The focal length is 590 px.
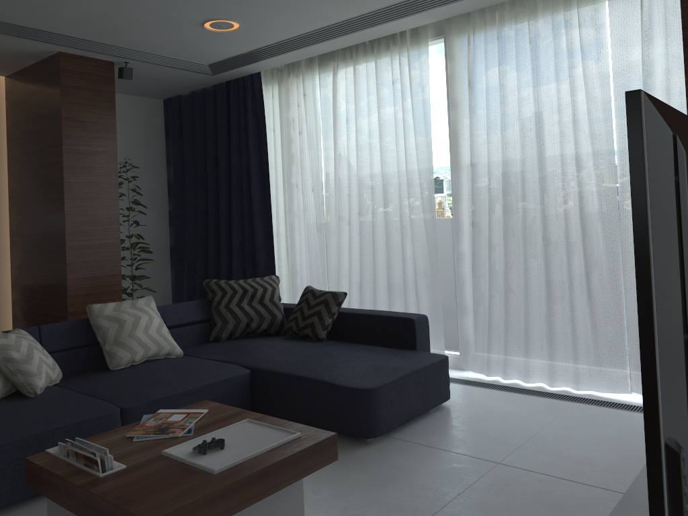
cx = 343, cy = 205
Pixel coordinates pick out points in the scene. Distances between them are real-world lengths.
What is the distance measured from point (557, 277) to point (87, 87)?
3826 mm

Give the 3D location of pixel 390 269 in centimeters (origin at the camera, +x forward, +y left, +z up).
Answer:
(467, -36, -50)

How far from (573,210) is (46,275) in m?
4.01

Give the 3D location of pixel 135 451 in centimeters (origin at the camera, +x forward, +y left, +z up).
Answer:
(215, 76, -89)

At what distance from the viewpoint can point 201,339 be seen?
427cm

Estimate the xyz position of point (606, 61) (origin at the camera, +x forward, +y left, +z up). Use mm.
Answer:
(3607, -1595, 873)

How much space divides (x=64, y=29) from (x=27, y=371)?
7.74ft

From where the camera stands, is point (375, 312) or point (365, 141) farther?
point (365, 141)

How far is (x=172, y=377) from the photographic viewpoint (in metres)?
3.29

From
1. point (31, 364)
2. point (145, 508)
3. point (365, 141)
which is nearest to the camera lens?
point (145, 508)

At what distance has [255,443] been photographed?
2.17m

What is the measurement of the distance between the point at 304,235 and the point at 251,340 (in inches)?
53.7

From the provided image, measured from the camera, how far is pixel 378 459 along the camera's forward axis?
2.83m

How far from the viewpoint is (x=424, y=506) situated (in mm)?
2349

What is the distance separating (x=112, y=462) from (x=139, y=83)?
442 cm

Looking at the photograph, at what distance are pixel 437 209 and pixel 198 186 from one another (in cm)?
271

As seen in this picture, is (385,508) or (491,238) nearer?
(385,508)

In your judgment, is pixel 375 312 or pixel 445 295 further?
pixel 445 295

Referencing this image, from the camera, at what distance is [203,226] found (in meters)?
6.09

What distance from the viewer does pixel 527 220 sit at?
3924 mm

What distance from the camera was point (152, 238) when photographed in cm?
632

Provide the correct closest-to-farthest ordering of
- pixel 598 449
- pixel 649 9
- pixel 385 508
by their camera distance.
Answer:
pixel 385 508
pixel 598 449
pixel 649 9

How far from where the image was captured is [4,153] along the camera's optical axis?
5.34 m
